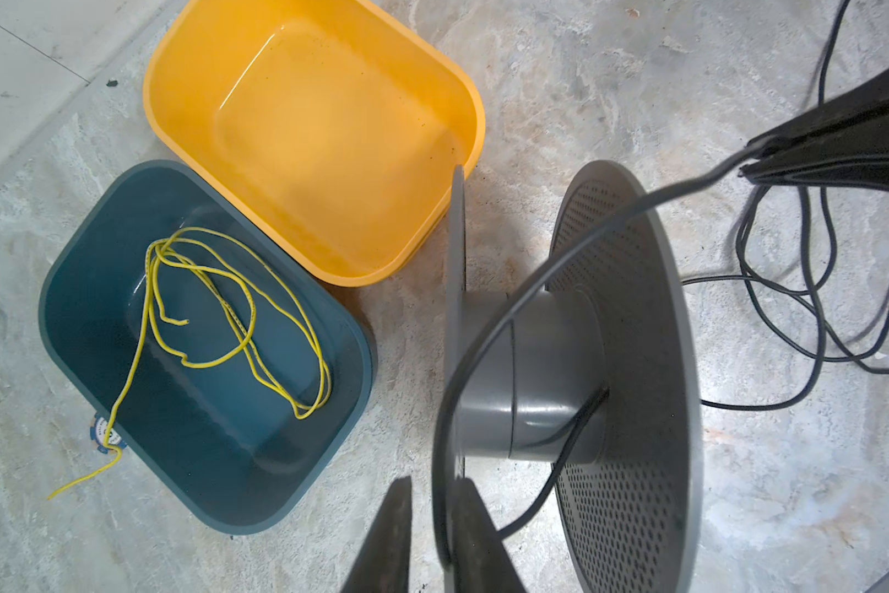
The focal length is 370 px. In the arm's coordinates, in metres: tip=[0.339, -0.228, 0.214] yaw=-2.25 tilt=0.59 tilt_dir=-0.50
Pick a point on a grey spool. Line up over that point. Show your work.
Grey spool: pixel (544, 367)
Where the gripper would land: (457, 383)
Error right in the picture ≈ 0.042 m
Error up in the picture ≈ 0.025 m
Picture right, in the arm's axes = (cos(yaw), sin(yaw)) = (cos(-2.25), sin(-2.25)) = (-0.628, -0.778)
Picture up, in the arm's axes = (-sin(yaw), cos(yaw)) = (0.778, -0.628)
Move = error right · picture right + error up · picture up = 0.042 · (-0.628, -0.778) + 0.025 · (0.778, -0.628) = (-0.007, -0.048) m
New position = tip + move = (0.339, -0.228) + (-0.007, -0.048) = (0.332, -0.276) m
Length of the move = √((-0.007)² + (-0.048)²) = 0.049 m
Lined up before moving (within 0.02 m)? 0.049 ≥ 0.02, so no
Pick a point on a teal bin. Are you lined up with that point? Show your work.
Teal bin: pixel (80, 286)
Where the gripper would land: (457, 383)
Error right in the picture ≈ -0.292 m
Error up in the picture ≈ 0.075 m
Picture right, in the arm's axes = (cos(yaw), sin(yaw)) = (cos(-2.25), sin(-2.25)) = (-0.628, -0.778)
Picture up, in the arm's axes = (-sin(yaw), cos(yaw)) = (0.778, -0.628)
Move = error right · picture right + error up · picture up = -0.292 · (-0.628, -0.778) + 0.075 · (0.778, -0.628) = (0.242, 0.180) m
New position = tip + move = (0.339, -0.228) + (0.242, 0.180) = (0.581, -0.048) m
Length of the move = √(0.242² + 0.180²) = 0.302 m
Lined up (within 0.02 m)? 0.302 ≥ 0.02, so no
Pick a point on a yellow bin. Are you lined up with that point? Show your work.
Yellow bin: pixel (189, 63)
Where the gripper would land: (457, 383)
Error right in the picture ≈ -0.207 m
Error up in the picture ≈ 0.239 m
Picture right, in the arm's axes = (cos(yaw), sin(yaw)) = (cos(-2.25), sin(-2.25)) = (-0.628, -0.778)
Picture up, in the arm's axes = (-sin(yaw), cos(yaw)) = (0.778, -0.628)
Move = error right · picture right + error up · picture up = -0.207 · (-0.628, -0.778) + 0.239 · (0.778, -0.628) = (0.316, 0.011) m
New position = tip + move = (0.339, -0.228) + (0.316, 0.011) = (0.655, -0.217) m
Length of the move = √(0.316² + 0.011²) = 0.316 m
Lined up (within 0.02 m)? 0.316 ≥ 0.02, so no
